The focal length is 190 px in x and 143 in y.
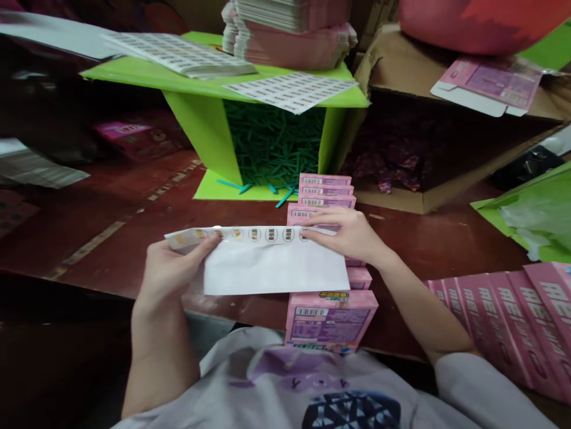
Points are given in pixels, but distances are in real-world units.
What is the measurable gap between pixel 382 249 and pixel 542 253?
719mm

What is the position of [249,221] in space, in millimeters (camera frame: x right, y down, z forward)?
(-96, 27, 565)

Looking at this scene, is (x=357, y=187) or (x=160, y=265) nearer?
(x=160, y=265)

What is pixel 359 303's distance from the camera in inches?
10.66

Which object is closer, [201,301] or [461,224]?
[201,301]

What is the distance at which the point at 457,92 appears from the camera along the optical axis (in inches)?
10.75

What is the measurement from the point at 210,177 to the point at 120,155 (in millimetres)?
306

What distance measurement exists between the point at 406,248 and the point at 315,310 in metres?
0.376

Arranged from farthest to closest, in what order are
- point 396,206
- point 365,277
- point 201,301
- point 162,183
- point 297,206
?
1. point 162,183
2. point 396,206
3. point 201,301
4. point 297,206
5. point 365,277

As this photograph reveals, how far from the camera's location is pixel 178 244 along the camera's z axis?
27.5cm

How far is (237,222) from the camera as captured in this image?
0.566 m

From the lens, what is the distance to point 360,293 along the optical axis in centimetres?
29.0

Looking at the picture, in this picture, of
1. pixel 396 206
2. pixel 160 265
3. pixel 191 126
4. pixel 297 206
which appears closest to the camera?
pixel 160 265

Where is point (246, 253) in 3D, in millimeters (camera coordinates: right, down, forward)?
(-51, 69, 270)

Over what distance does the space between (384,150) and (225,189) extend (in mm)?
607

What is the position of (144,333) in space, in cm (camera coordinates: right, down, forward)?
(-16.2, 18.4, 25.8)

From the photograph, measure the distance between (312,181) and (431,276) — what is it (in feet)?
1.490

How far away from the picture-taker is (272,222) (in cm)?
56.4

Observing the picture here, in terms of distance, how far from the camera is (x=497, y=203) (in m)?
0.533

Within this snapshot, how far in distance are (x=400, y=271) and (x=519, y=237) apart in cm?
68.9

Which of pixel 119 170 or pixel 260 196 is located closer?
pixel 260 196

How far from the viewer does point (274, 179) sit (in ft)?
2.168

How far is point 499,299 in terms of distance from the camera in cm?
24.8
